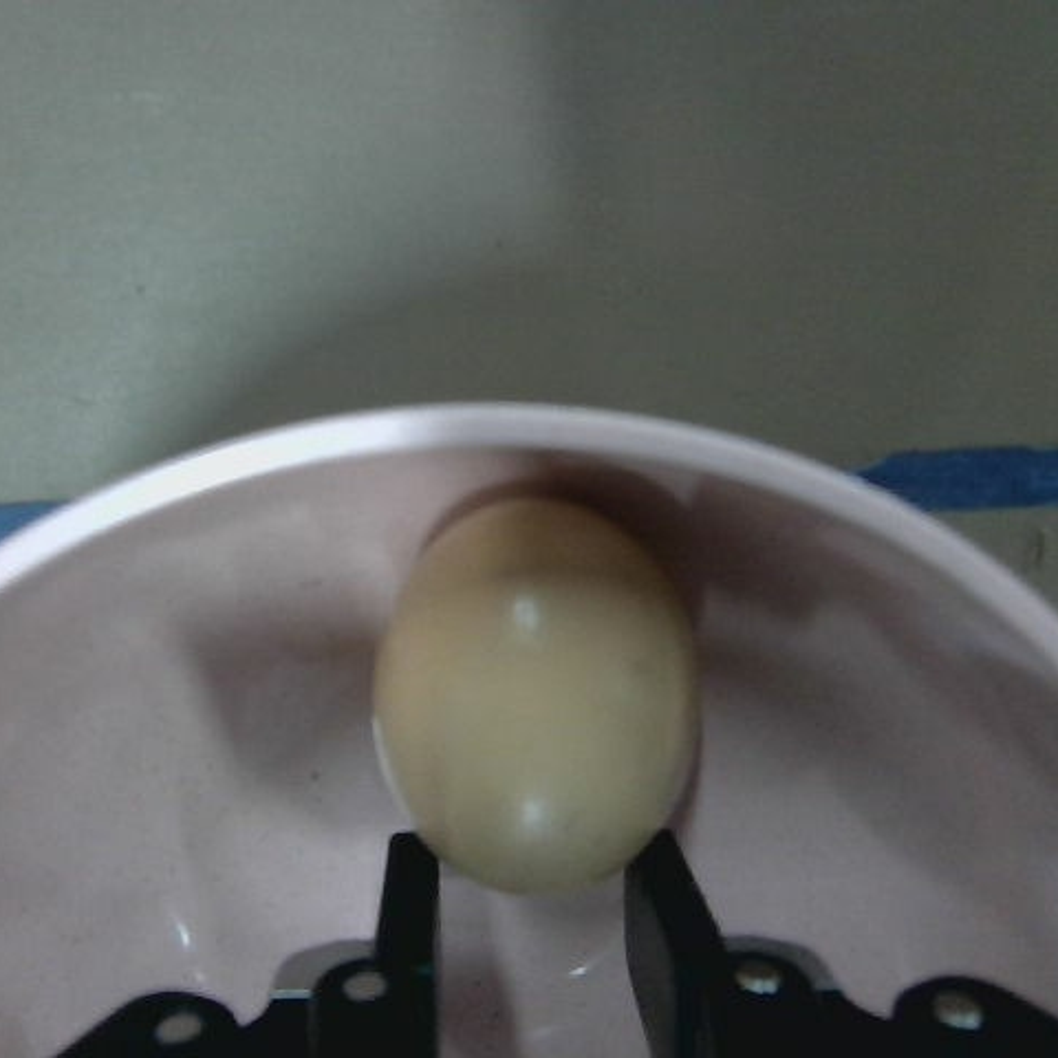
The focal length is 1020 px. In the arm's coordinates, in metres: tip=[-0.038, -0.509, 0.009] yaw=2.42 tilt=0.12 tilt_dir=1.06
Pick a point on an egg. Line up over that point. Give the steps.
Egg: at (536, 706)
Where the gripper would land: (529, 891)
Offset right in the picture ~ -0.002 m
Offset up in the picture ~ 0.043 m
Picture right, in the arm's axes = (cos(yaw), sin(yaw)) = (cos(2.42), sin(2.42)) = (-0.751, 0.661)
Picture up, in the arm's axes = (-sin(yaw), cos(yaw)) = (-0.661, -0.751)
Move = offset right * picture right + offset up * picture up = -0.002 * (-0.751, 0.661) + 0.043 * (-0.661, -0.751) = (-0.027, -0.034) m
New position = tip + move = (-0.038, -0.509) + (-0.027, -0.034) = (-0.065, -0.543) m
Length of the move = sqrt((-0.027)**2 + (-0.034)**2) = 0.043 m
Already lined up (within 0.02 m)? 0.043 >= 0.02, so no
